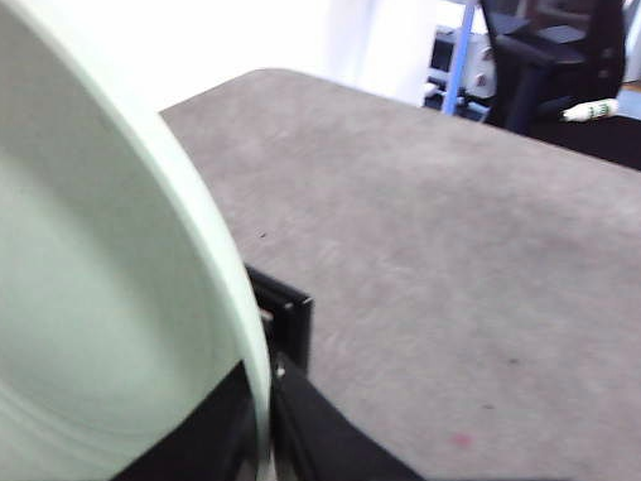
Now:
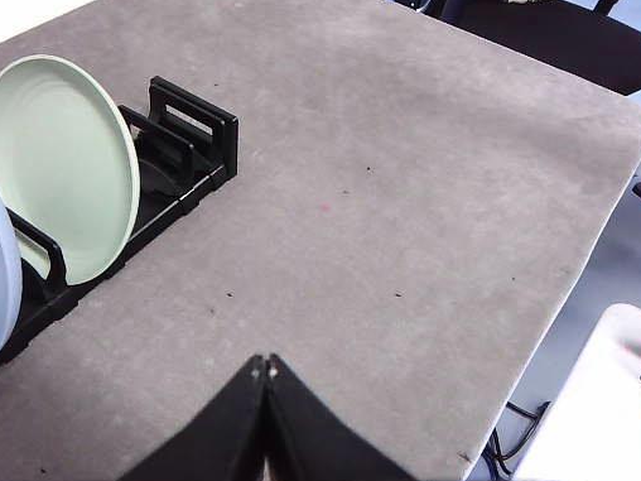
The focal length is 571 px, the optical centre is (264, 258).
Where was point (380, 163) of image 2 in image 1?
[527, 351]
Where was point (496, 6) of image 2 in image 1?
[556, 126]
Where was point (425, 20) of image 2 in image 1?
[525, 143]
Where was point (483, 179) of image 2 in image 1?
out of view
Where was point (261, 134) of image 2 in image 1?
[336, 307]
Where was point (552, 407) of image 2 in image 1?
out of view
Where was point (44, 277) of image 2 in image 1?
out of view
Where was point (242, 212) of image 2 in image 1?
hidden
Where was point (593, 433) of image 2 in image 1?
out of view
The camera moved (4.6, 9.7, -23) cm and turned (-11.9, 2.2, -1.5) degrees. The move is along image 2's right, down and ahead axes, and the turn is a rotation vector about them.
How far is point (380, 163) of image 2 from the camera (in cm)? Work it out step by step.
Same point in image 1: (527, 351)
Lens distortion: small
With the camera's turn undone = (527, 351) rotated by (11.9, -2.2, 1.5) degrees = (497, 237)
Disparity in x = 497 - 380 = 117 px
Pixels from centre = 497 - 264 = 233 px
Depth = (focal length * move right - pixels from centre * move ahead) / disparity = (571 * 4.6 - 233 * (-23)) / 117 = (2626.6 - (-5359)) / 117 = 7985.6 / 117 = 68.3 cm
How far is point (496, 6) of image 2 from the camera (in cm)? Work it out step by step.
Same point in image 1: (556, 126)
Lens distortion: small
With the camera's turn undone = (556, 126) rotated by (11.9, -2.2, 1.5) degrees = (554, 5)
Disparity in x = 554 - 496 = 58 px
Pixels from centre = 554 - 264 = 290 px
Depth = (focal length * move right - pixels from centre * move ahead) / disparity = (571 * 4.6 - 290 * (-23)) / 58 = (2626.6 - (-6670)) / 58 = 9296.6 / 58 = 160.3 cm
